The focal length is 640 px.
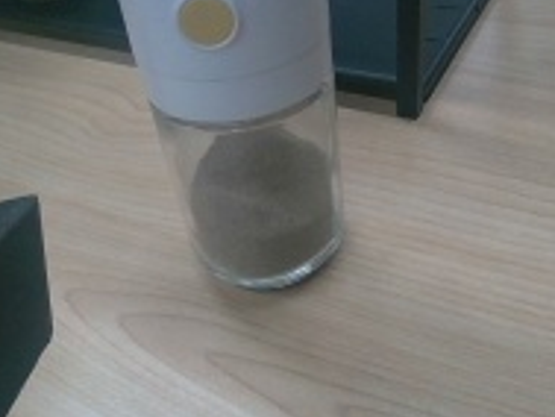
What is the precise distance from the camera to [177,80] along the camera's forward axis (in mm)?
177

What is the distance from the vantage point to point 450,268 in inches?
9.52

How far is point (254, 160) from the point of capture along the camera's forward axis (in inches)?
7.68

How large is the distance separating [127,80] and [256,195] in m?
0.207

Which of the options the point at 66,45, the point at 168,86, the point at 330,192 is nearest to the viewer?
the point at 168,86

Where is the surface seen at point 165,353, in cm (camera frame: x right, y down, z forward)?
(-4.0, 5.1, 22.8)

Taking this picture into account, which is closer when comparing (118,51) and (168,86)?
(168,86)

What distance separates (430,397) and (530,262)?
0.069 m

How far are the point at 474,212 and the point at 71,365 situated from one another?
0.166 metres

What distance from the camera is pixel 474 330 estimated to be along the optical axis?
220mm

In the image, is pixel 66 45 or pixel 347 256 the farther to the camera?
pixel 66 45

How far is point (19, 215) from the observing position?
82 mm

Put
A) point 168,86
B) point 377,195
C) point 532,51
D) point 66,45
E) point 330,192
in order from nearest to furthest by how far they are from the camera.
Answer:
point 168,86, point 330,192, point 377,195, point 532,51, point 66,45

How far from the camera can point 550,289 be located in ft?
0.753

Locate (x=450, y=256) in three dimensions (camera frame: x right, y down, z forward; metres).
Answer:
(0.066, 0.018, 0.246)

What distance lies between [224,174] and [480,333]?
10.2 cm

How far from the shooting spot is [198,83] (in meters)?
0.175

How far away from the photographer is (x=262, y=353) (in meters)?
0.224

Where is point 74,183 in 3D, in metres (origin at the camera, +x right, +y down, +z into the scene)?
(-0.099, -0.012, 0.310)

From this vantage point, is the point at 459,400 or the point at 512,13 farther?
the point at 512,13

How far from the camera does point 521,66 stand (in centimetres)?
34.1

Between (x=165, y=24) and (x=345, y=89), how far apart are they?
18.5 cm

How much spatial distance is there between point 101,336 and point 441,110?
0.194m
